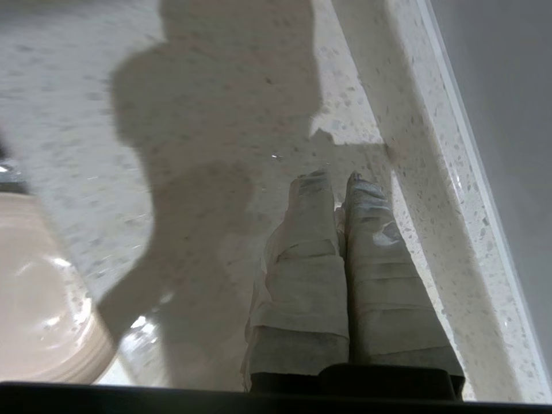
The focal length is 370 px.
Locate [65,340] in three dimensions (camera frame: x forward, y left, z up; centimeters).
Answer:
(36.0, 19.9, -12.6)

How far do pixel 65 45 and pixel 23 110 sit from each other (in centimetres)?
3.1

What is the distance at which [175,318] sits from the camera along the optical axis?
0.17m

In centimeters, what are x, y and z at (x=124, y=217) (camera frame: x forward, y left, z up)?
(16.3, 6.5, -0.5)

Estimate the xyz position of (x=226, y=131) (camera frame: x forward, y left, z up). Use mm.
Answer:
(171, 22, 34)

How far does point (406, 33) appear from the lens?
14.9cm

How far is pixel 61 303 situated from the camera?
0.36m

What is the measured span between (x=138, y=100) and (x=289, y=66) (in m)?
0.07

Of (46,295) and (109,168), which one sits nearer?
(109,168)

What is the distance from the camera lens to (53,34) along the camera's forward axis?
0.514 feet

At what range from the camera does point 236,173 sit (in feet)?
0.57

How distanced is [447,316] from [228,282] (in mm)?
124

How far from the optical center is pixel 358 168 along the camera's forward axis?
0.19 metres

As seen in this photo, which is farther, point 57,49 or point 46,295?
point 46,295

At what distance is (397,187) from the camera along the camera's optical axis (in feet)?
0.63

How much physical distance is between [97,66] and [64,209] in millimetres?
61

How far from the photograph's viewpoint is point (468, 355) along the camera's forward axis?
19.6 cm

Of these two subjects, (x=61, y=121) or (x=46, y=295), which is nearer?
(x=61, y=121)

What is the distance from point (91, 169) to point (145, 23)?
68mm

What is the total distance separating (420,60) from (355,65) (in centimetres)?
4.1

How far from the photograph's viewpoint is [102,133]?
16.0cm
